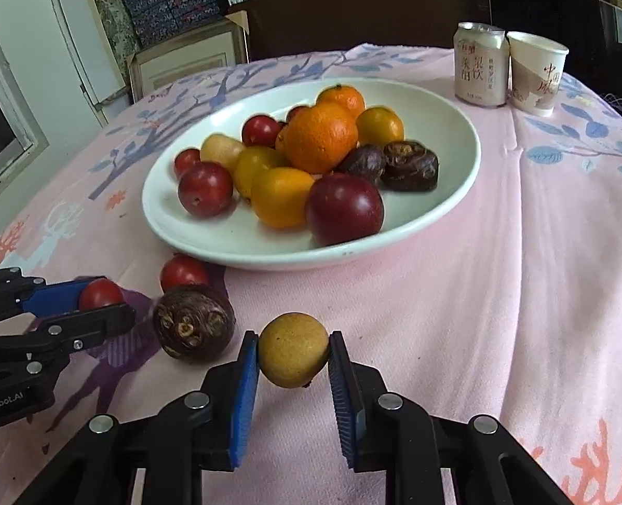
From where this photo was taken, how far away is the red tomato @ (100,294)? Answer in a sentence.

In camera coordinates, the red tomato @ (100,294) has a depth of 6.0 inches.

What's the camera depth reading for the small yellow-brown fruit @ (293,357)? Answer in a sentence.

Relative to the camera, the small yellow-brown fruit @ (293,357) sits at a depth of 4.1 inches.

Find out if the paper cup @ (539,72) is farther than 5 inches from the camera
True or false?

true

